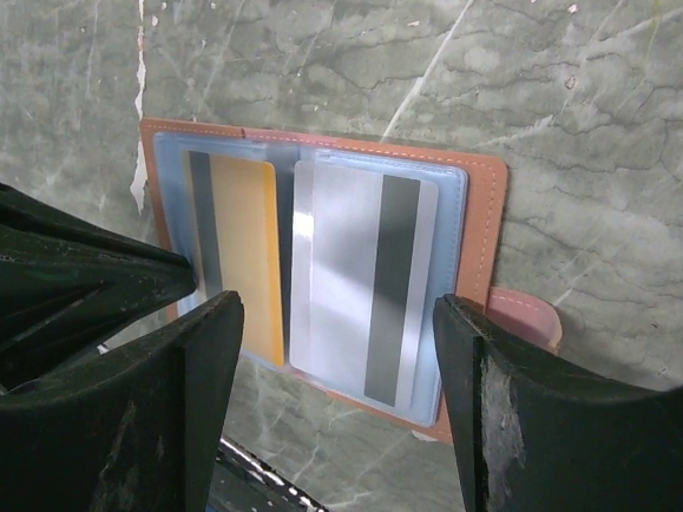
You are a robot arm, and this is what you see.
Query: From this vantage point, how far off is the point at column 156, row 243 (mm)? No need to be exact. Just the number.
Result: 239
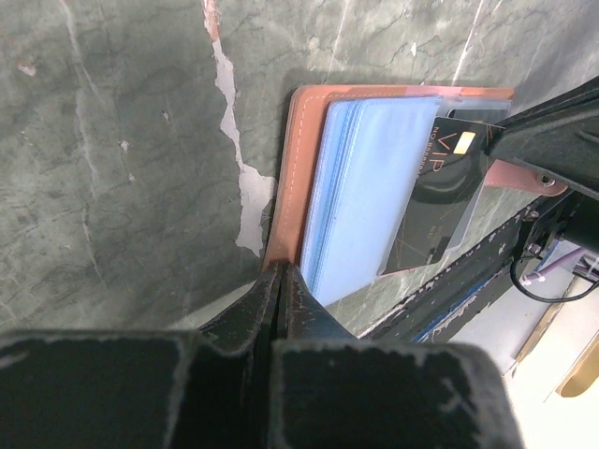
Query: From this vantage point, how far off is the point at column 465, row 427 (mm)? No need to be exact. Just the number.
Result: 30
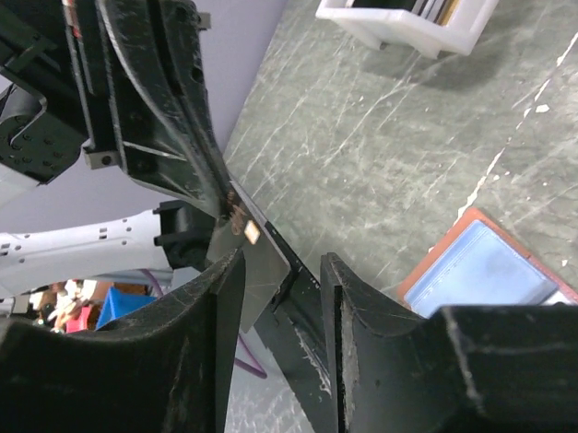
Query: From this vantage point, how far off is the point at column 286, row 181 (mm)? No need to be exact. Just the number.
Result: 533
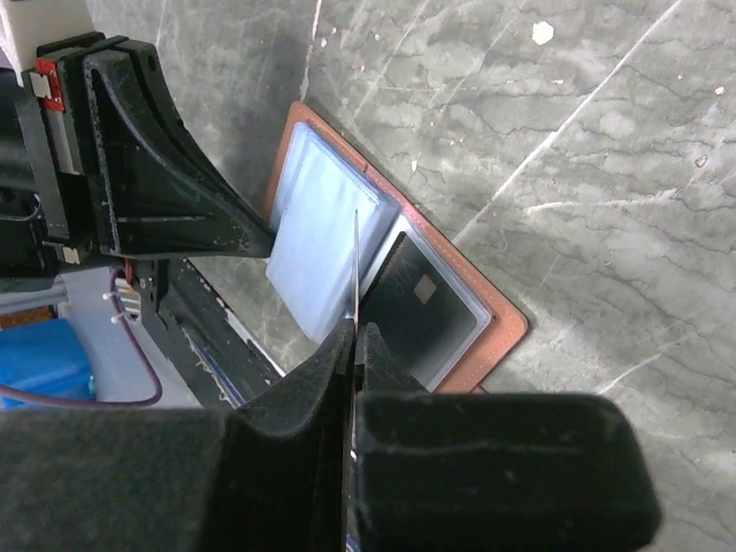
Query: From this vantage point, how far off is the point at column 642, row 253 (mm)? No need to be exact. Just the number.
Result: 139
